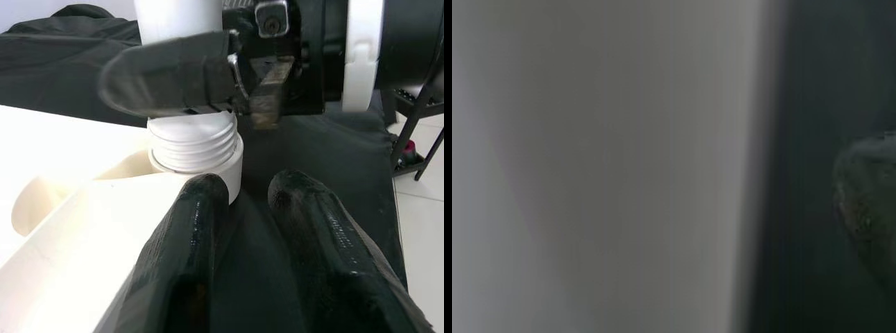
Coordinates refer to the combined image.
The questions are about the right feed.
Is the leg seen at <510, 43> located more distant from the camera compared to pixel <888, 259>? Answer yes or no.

No.

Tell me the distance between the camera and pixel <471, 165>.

The range from the camera to pixel <471, 165> is 0.057 m.

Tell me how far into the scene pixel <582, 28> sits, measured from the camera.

The picture puts pixel <582, 28> at a depth of 0.054 m.

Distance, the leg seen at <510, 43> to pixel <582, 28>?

The vector from the leg seen at <510, 43> to pixel <582, 28> has a length of 0.006 m.

